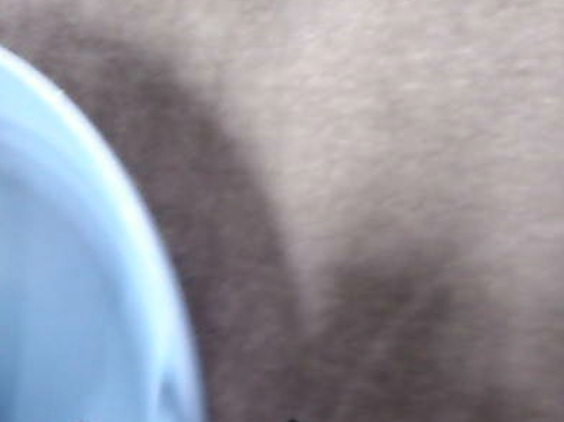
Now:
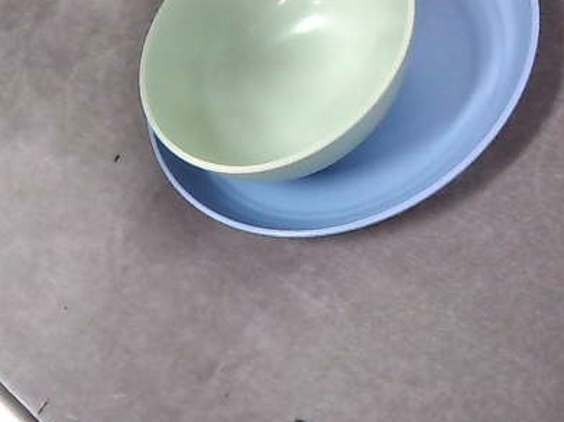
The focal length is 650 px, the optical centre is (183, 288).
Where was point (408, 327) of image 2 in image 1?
out of view
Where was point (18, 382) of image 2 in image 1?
out of view
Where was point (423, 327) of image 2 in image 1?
out of view
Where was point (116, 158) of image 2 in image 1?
out of view
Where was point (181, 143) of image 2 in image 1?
out of view
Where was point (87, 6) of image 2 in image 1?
out of view
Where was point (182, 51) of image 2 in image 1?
out of view
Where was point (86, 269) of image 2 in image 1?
out of view
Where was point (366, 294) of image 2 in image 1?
out of view
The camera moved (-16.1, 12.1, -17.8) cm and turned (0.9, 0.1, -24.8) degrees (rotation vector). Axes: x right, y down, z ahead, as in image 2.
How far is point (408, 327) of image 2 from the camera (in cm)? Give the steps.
Same point in image 1: out of view, so can't triangulate
Depth ≈ 30.2 cm
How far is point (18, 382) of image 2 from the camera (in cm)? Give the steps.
Same point in image 1: out of view, so can't triangulate
Depth ≈ 38.9 cm
